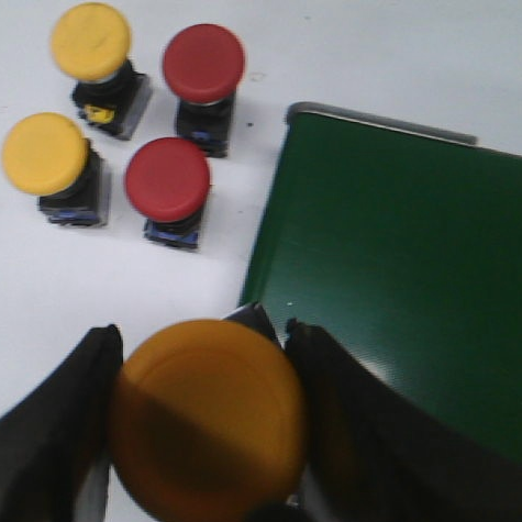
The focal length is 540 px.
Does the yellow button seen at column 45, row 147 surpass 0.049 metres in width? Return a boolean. false
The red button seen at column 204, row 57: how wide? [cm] Probably around 3.6 centimetres.
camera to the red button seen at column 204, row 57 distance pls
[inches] About 9.7 inches from the camera.
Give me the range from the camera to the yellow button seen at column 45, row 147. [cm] It's about 24.1 centimetres away.
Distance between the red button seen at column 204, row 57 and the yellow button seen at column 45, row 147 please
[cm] Looks like 8.2 centimetres.
